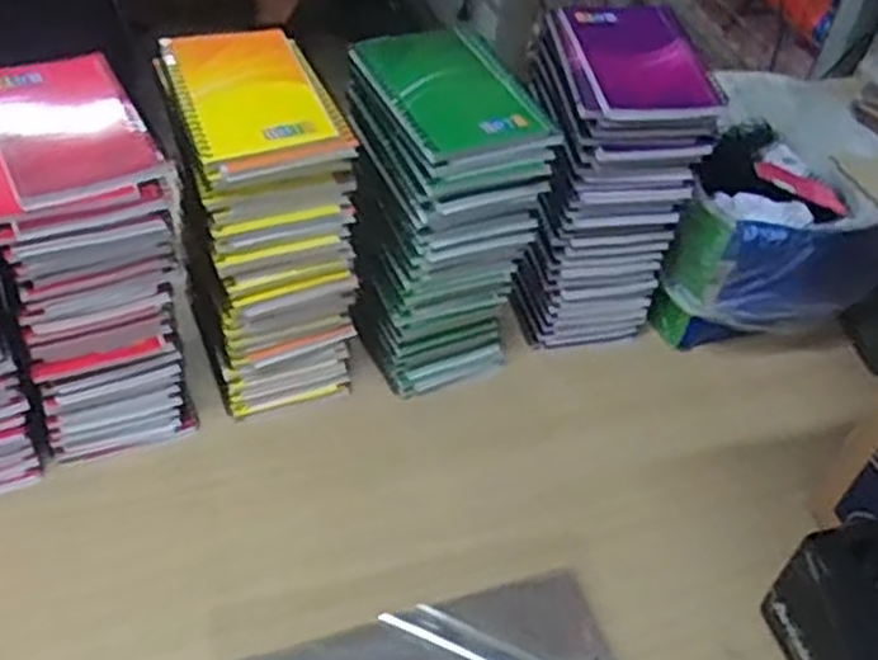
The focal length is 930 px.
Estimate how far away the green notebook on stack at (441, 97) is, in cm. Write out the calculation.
Edge pixels: (349, 49), (560, 142)
Real size ≈ 15.0 cm
Size in pixels = sqrt((560 - 349)^2 + (142 - 49)^2) = 231 px
Depth = focal length * real size / size in pixels = 930 * 15.0 / 231 = 60.4 cm
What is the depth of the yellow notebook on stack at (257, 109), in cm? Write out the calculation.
Edge pixels: (160, 40), (355, 155)
Real size ≈ 14.2 cm
Size in pixels = sqrt((355 - 160)^2 + (155 - 40)^2) = 226 px
Depth = focal length * real size / size in pixels = 930 * 14.2 / 226 = 58.4 cm
